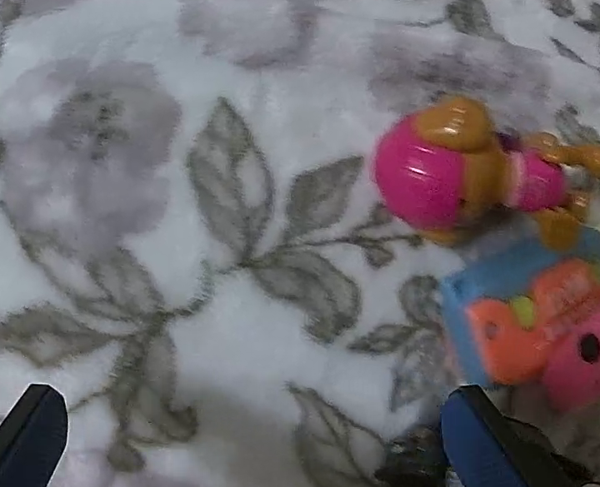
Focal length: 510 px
From where the picture was taken, point column 184, row 383 is about 14.0cm away.
The distance from the camera to point column 566, row 126 is 18.6cm.
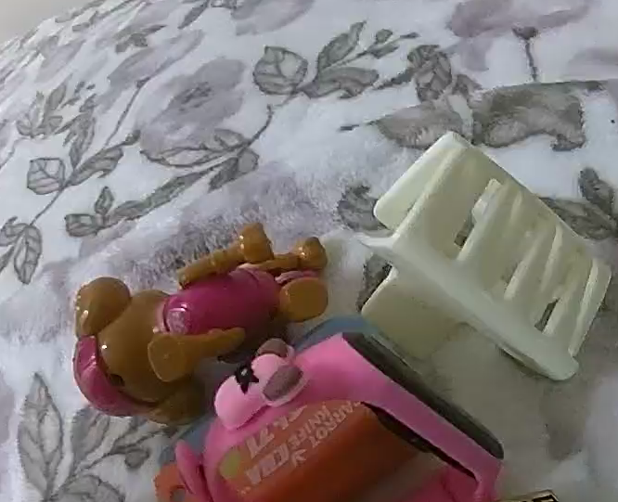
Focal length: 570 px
From where the picture was taken, point column 28, row 342 is about 21.3cm away.
The distance from the camera to point column 416, row 149 is 17.9cm.
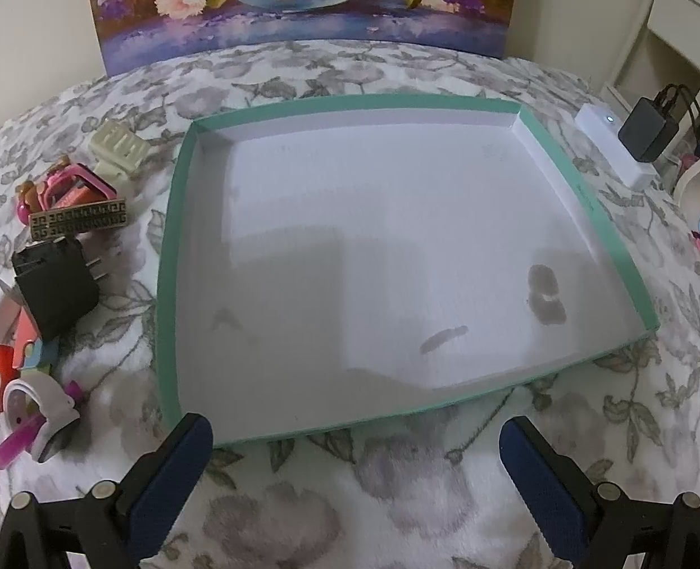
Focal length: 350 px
From where the picture was taken, point column 625, row 266 is about 18.8cm away.
The distance from the camera to point column 568, row 409 is 16.2cm.
